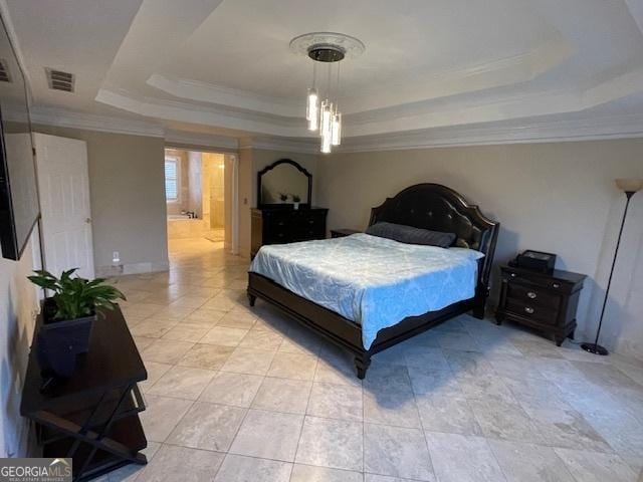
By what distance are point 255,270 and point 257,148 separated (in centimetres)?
281

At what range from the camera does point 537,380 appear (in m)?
2.71

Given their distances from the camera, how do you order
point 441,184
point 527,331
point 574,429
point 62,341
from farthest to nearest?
point 441,184 > point 527,331 > point 574,429 > point 62,341

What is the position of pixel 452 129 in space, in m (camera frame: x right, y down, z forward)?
(1.63, -1.39, 4.10)

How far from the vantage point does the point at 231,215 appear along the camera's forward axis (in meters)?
6.63

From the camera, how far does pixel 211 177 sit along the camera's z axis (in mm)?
8945

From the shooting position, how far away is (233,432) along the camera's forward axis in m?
2.05

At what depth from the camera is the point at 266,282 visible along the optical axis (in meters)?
3.74

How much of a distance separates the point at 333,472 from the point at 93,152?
4.87 m

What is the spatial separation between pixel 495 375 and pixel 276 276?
2230 mm

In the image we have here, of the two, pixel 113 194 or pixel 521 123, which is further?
pixel 113 194

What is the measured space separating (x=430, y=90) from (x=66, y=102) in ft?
13.4

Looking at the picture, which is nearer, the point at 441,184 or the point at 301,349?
the point at 301,349

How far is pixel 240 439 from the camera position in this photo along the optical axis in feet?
6.55

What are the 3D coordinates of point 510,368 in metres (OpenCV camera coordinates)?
(1.65, 1.11, 2.88)

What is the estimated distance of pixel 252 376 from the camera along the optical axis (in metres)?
2.63

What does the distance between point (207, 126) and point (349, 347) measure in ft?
12.2

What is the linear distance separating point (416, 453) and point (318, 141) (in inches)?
197

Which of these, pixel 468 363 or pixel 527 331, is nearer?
pixel 468 363

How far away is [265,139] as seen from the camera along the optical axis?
19.0 feet

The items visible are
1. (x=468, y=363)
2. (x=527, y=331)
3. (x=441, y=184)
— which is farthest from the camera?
(x=441, y=184)

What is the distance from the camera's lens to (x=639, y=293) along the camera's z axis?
3096mm

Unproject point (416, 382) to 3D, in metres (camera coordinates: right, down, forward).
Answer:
(0.76, 1.13, 2.63)
